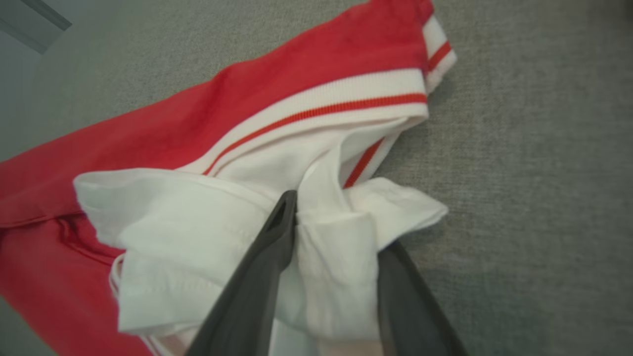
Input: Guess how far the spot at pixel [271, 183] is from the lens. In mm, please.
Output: 93 millimetres.
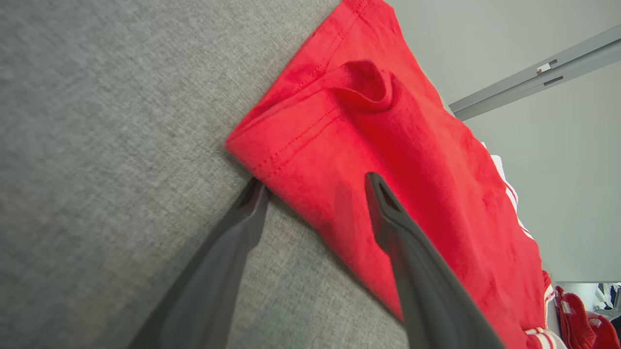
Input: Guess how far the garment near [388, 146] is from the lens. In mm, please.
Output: 132 millimetres.
